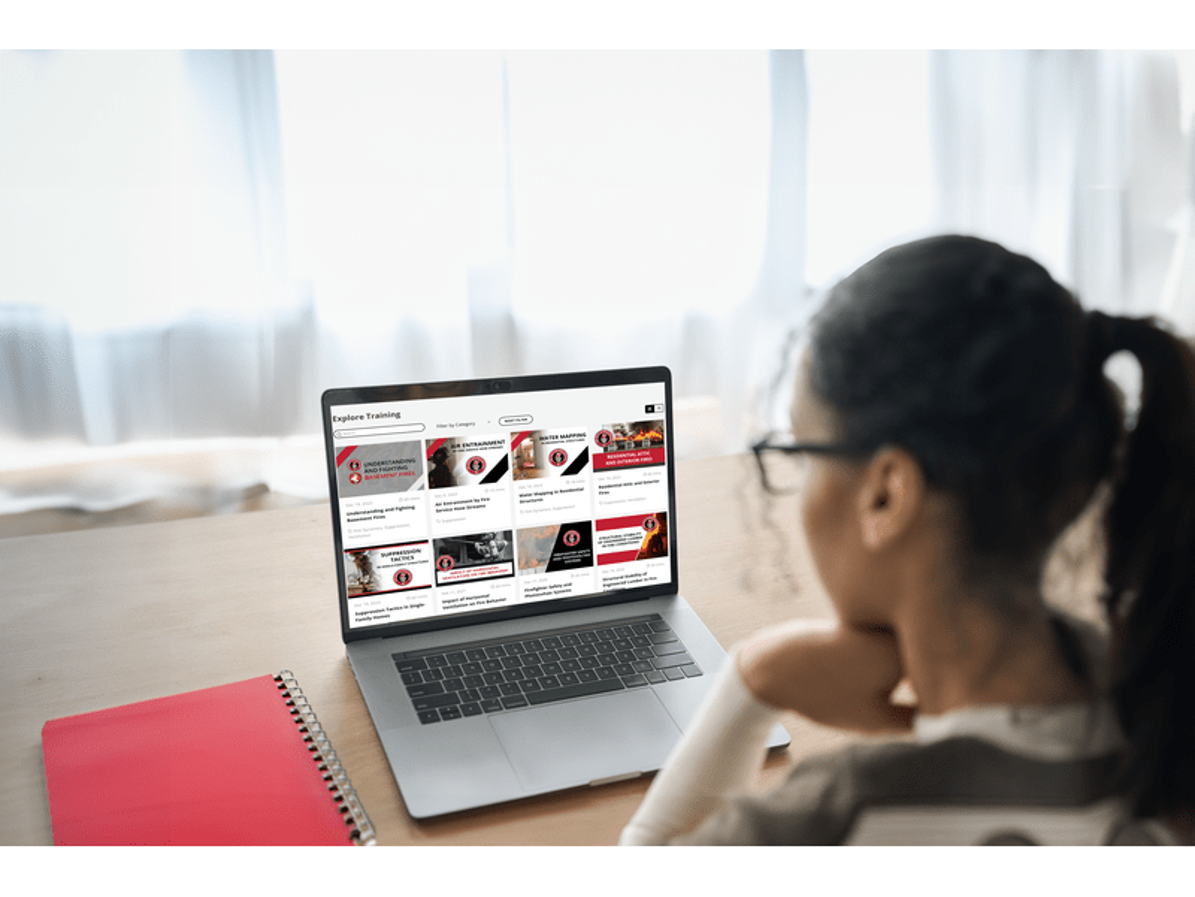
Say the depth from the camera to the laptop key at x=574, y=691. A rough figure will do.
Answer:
~45 inches
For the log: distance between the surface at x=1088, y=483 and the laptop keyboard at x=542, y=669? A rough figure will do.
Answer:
~24 inches
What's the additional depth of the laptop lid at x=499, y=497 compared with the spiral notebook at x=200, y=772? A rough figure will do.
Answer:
~9 inches
